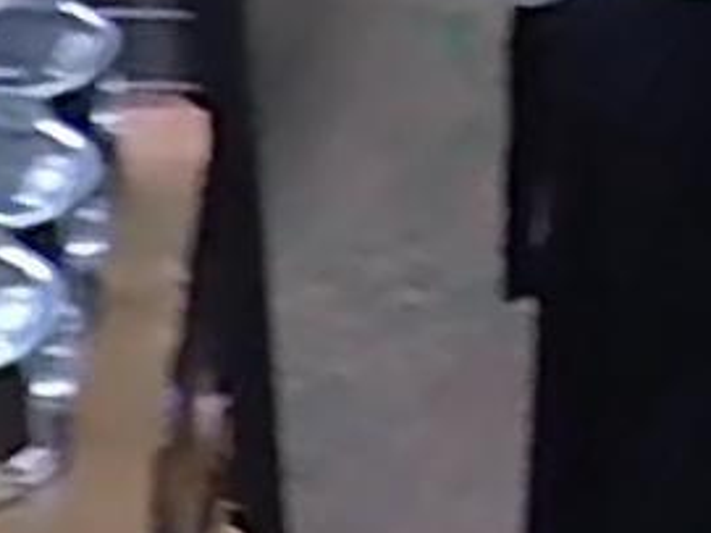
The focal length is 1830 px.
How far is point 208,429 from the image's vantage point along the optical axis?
1.163 m

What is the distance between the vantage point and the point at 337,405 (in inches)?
74.41

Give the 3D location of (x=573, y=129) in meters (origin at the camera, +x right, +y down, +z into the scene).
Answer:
(0.134, -0.084, 1.130)

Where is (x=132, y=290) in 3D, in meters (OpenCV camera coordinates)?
(-0.112, 0.012, 0.918)

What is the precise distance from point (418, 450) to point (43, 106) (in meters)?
1.076

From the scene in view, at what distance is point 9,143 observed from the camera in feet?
2.831

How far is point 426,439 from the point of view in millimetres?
1893

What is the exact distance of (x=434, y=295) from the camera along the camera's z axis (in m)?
2.208

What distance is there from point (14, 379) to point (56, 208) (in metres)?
0.106

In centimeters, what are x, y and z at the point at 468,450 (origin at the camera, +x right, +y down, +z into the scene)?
(11.6, 19.0, 189.5)

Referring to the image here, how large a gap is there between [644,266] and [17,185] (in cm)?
50.4

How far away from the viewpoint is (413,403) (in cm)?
190.9

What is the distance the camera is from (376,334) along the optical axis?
219.2cm

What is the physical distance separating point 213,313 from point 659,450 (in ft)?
1.244

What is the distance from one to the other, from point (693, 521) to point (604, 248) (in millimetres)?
274

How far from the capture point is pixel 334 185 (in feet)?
7.290

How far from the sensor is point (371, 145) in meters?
2.244
